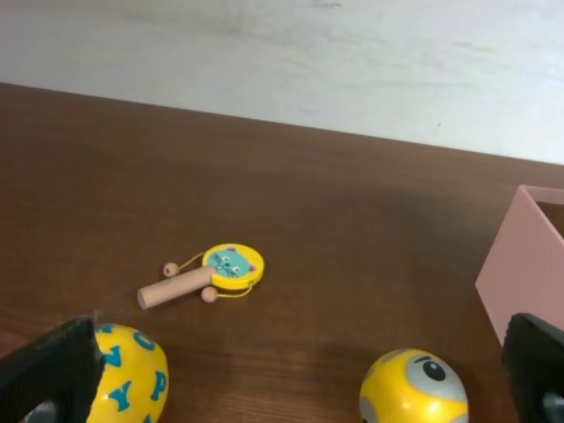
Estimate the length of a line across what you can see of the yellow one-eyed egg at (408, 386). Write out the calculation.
Physical span ≈ 5.3 cm
Endpoints: (361, 386), (462, 386)
Span in pixels = 462 - 361 = 101 px
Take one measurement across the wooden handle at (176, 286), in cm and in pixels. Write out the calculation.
Physical span ≈ 5.4 cm
Endpoints: (139, 299), (212, 274)
Span in pixels = √((212 - 139)² + (299 - 274)²) = 77 px
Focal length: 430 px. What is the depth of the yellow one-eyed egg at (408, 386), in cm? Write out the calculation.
Depth = focal length · physical span / span in pixels = 430 · 5.3 / 101 = 22.6 cm
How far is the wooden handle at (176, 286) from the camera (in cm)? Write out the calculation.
Depth = focal length · physical span / span in pixels = 430 · 5.4 / 77 = 30.2 cm
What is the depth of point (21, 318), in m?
0.288
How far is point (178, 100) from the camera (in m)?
0.628
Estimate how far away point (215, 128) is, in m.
0.589
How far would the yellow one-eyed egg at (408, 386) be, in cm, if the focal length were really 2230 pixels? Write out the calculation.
Depth = focal length · physical span / span in pixels = 2230 · 5.3 / 101 = 117.0 cm
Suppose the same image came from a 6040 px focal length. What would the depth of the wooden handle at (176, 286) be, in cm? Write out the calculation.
Depth = focal length · physical span / span in pixels = 6040 · 5.4 / 77 = 423.6 cm
